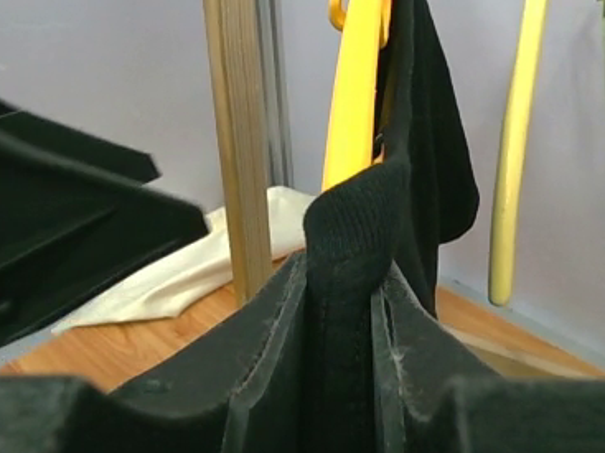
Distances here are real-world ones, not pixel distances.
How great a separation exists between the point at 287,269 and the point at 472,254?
0.73m

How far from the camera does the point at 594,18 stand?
1.892 feet

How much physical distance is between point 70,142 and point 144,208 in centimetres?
9.5

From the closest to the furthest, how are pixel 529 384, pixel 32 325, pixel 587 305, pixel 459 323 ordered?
1. pixel 529 384
2. pixel 32 325
3. pixel 587 305
4. pixel 459 323

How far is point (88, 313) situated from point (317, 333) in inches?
31.11

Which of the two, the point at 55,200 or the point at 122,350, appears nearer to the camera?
the point at 55,200

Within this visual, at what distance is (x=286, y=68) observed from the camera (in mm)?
946

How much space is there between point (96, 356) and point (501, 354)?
1.534 feet

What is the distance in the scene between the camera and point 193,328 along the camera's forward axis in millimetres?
816

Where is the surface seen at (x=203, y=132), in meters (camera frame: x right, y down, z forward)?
(-0.139, -0.135, 0.928)

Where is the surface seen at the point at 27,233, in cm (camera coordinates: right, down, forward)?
(-8.7, 0.2, 21.5)

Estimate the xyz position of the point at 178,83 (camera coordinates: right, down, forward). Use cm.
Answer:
(-16.3, -19.2, 86.6)

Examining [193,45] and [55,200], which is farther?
[193,45]

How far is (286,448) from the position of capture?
96mm

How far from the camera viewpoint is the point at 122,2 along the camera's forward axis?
30.23 inches

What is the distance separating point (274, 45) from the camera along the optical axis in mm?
925

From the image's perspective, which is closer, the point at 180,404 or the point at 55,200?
the point at 180,404

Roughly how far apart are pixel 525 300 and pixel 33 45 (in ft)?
2.12

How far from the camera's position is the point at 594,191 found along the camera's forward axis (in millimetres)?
654

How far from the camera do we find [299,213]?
0.93 meters

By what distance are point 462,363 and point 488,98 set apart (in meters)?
0.66

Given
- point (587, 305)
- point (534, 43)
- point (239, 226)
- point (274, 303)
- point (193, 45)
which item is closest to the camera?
point (274, 303)

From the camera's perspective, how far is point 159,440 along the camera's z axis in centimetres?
4.6
